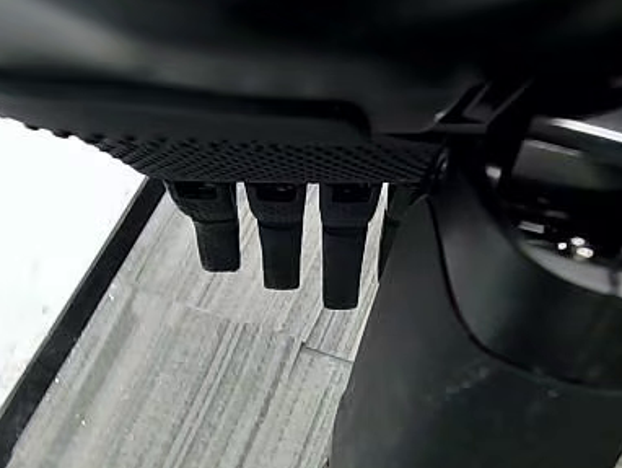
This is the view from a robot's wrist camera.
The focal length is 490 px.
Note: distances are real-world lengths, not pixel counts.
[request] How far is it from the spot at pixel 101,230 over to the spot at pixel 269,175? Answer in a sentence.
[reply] They're about 779 mm apart.
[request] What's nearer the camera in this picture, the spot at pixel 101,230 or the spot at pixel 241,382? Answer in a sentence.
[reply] That's the spot at pixel 241,382.
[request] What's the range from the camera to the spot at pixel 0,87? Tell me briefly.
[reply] Approximately 63 mm.
